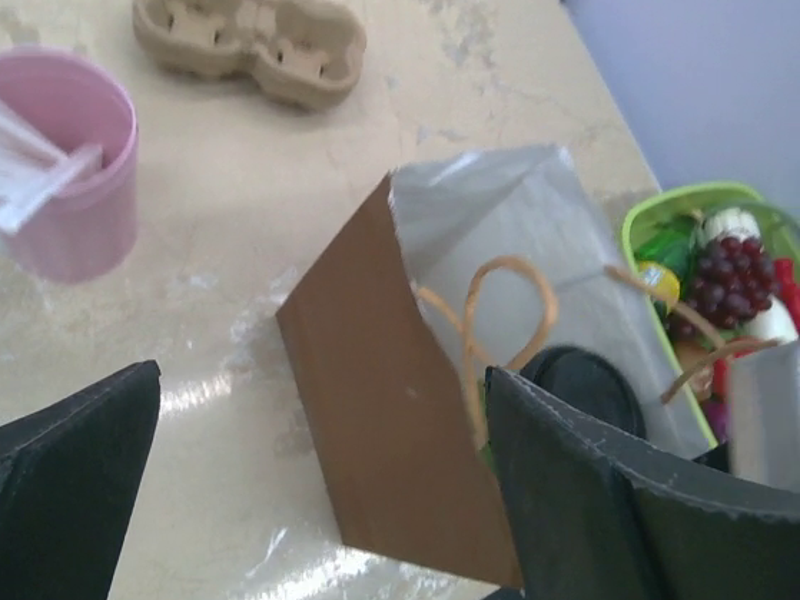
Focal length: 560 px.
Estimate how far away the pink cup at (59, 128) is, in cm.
41.6
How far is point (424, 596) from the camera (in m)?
0.471
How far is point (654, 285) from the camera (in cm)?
58.9
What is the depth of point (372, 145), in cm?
60.8
